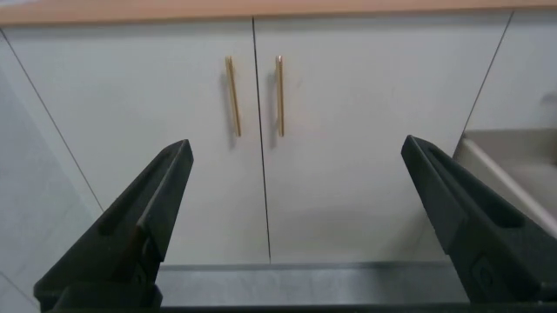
From the camera, how far is pixel (517, 195)?
18.5 inches.
Compared to pixel (30, 21), how much farther from the lens is pixel (27, 236)?
4.0 inches.
How far is pixel (327, 227) from me, looking through this camera?
29.4 inches.
distance camera pixel (83, 143)
22.3 inches.
Report the point-to-point distance between pixel (471, 103) and pixel (27, 236).
34.6 inches.
What distance separates pixel (471, 103) from the camera?
21.0 inches.
What distance separates pixel (110, 145) from the camera?
22.5 inches.
